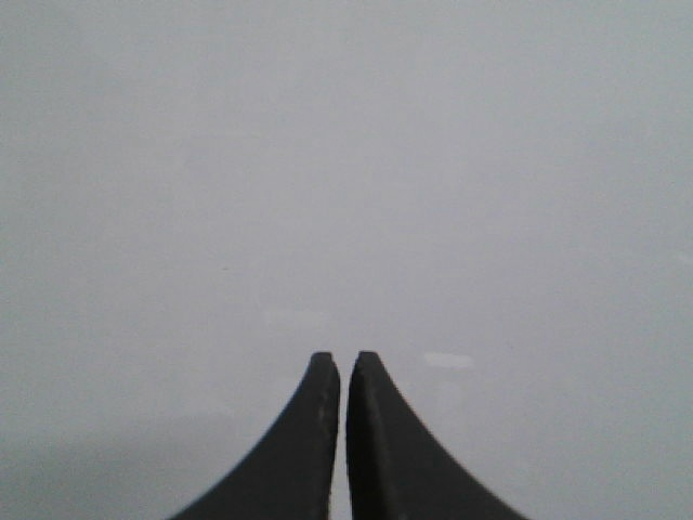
what depth is the surface at (126, 387) at
A rough figure will do. 251 millimetres
Give me the depth of the surface at (56, 308). A rough figure will do. 252 millimetres
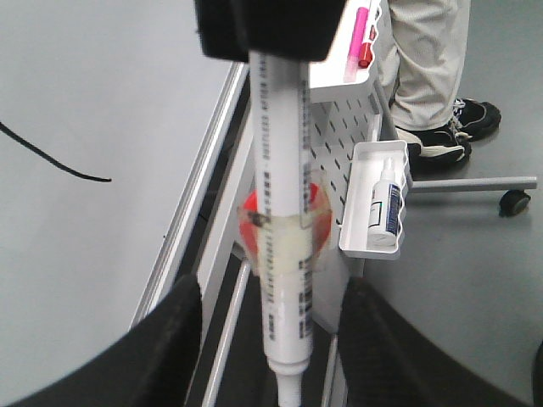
what depth is the surface at (53, 108) at
A rough figure will do. 223 millimetres
Give me the depth of the surface at (512, 350). A rough figure will do. 868 millimetres
